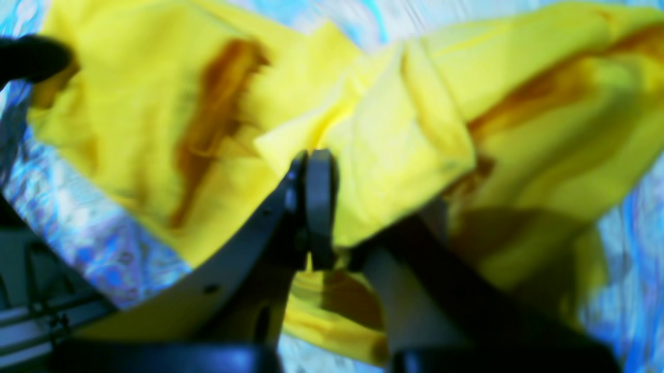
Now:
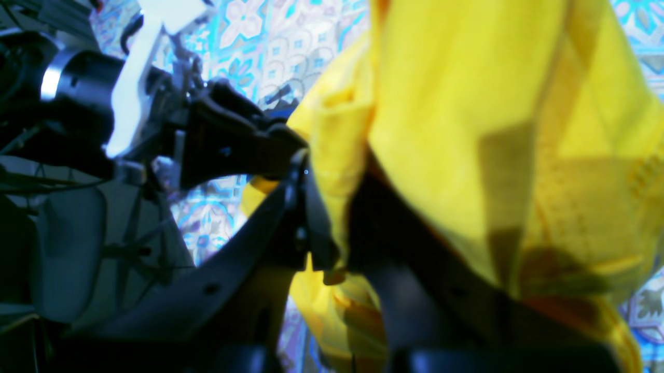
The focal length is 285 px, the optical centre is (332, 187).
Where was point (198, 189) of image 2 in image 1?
[18, 160]
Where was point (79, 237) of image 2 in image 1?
out of view
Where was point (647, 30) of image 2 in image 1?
out of view
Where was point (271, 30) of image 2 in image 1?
out of view
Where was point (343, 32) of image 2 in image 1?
out of view
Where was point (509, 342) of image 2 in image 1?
on the gripper
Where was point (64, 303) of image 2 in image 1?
out of view
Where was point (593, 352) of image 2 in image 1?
on the gripper
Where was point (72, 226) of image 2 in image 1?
out of view
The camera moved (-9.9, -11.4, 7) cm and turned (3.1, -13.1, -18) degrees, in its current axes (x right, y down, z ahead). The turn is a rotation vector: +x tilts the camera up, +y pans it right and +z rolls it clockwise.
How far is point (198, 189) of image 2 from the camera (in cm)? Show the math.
Match in image 1: (18, 160)
Lens distortion: too large to triangulate
Estimated depth ≈ 31.8 cm
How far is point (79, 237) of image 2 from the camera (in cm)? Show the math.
Match in image 1: out of view, so can't triangulate
Estimated depth ≈ 108.8 cm
